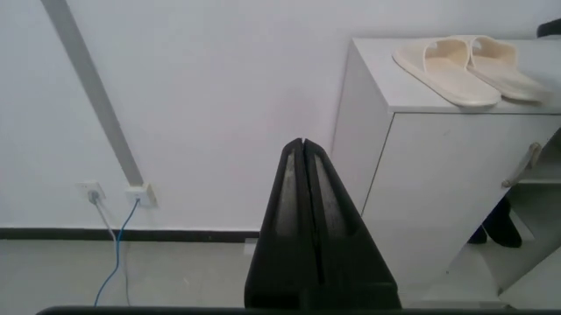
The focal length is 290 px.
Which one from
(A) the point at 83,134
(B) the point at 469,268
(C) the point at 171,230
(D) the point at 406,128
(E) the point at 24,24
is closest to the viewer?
(D) the point at 406,128

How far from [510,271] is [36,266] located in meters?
1.634

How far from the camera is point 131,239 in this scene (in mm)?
1149

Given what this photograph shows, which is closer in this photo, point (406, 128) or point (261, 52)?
point (406, 128)

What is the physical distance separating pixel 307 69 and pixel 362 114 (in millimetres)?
217

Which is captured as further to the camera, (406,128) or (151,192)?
(151,192)

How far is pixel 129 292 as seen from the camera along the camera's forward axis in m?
1.034

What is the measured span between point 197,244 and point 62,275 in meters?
0.500

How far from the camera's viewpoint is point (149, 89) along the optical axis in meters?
0.719

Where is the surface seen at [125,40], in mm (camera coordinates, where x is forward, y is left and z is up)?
(641, 344, 270)

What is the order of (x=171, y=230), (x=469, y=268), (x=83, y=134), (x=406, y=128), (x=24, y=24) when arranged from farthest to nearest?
(x=171, y=230), (x=469, y=268), (x=83, y=134), (x=24, y=24), (x=406, y=128)

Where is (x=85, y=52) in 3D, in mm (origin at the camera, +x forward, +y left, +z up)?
(656, 445, 249)

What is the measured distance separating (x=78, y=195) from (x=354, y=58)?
3.261 feet

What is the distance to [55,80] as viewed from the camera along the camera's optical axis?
70.8 centimetres

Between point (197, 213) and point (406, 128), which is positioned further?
point (197, 213)

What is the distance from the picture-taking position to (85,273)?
1080 millimetres

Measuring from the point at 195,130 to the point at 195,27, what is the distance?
0.277m

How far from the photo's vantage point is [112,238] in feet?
3.792

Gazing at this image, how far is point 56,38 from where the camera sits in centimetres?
63.8

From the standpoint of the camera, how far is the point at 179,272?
108.1cm

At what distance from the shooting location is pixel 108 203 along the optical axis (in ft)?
3.338

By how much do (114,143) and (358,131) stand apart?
660 mm

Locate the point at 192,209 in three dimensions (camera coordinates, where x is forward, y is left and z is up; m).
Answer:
(1.038, 0.314, -0.174)
